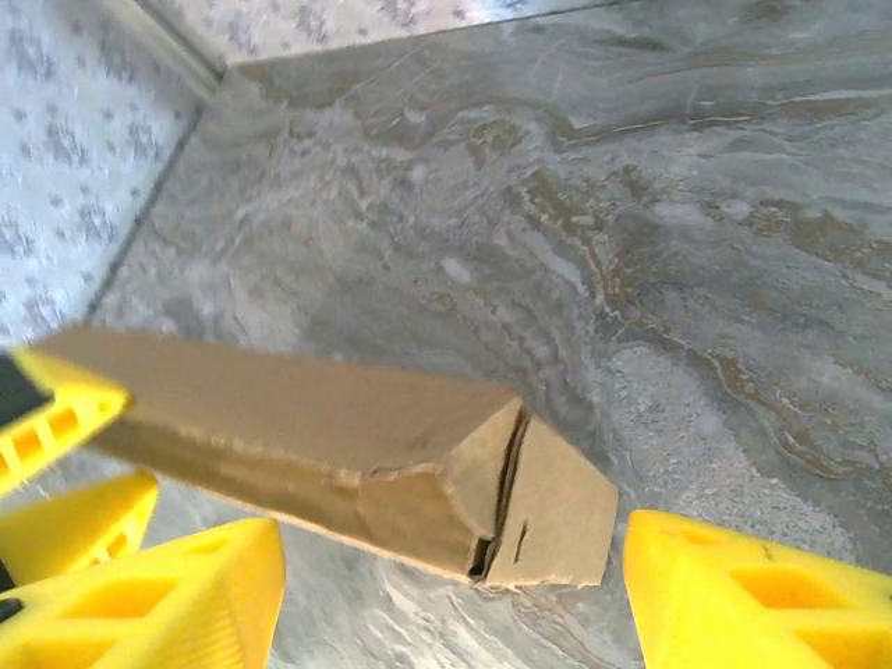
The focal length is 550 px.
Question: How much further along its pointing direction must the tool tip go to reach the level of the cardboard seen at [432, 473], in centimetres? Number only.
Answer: 3.9

